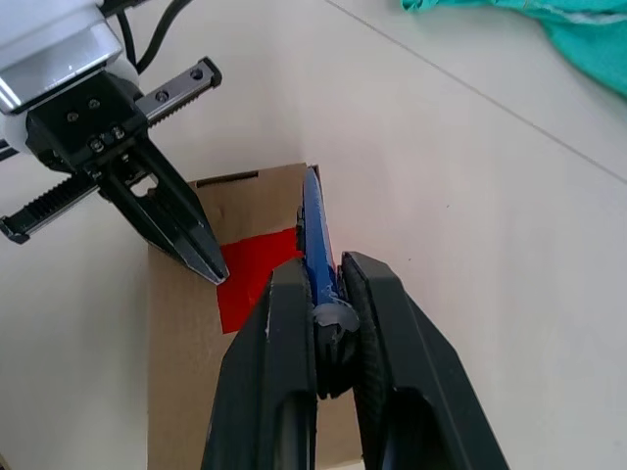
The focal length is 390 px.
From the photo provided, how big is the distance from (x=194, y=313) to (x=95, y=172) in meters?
0.076

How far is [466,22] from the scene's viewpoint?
1.068 feet

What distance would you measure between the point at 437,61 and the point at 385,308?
30.3 cm

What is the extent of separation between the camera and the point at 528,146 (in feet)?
0.909

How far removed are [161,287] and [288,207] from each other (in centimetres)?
7.4

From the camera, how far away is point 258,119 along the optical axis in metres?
0.297

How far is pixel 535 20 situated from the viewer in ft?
1.057

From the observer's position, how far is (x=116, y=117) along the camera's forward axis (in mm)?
149

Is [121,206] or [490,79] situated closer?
[121,206]

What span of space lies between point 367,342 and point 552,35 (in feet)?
1.182

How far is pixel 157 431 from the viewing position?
0.523 ft

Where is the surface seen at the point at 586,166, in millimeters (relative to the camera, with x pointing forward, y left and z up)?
(268, -196, 48)

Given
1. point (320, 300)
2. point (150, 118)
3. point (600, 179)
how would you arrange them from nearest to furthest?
point (320, 300) < point (150, 118) < point (600, 179)

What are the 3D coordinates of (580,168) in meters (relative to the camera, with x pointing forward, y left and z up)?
(0.268, -0.192, 0.047)

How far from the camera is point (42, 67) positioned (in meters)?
0.114

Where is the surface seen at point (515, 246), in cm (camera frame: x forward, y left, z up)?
(24.7, -13.4, -0.7)

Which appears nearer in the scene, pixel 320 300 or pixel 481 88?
pixel 320 300

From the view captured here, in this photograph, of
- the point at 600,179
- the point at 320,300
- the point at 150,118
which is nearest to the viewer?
the point at 320,300

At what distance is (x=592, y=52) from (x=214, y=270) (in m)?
0.338

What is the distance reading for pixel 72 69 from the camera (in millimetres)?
119

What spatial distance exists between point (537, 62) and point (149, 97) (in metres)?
0.302

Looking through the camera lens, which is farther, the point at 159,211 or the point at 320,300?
the point at 159,211

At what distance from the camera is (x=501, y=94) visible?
0.296 metres
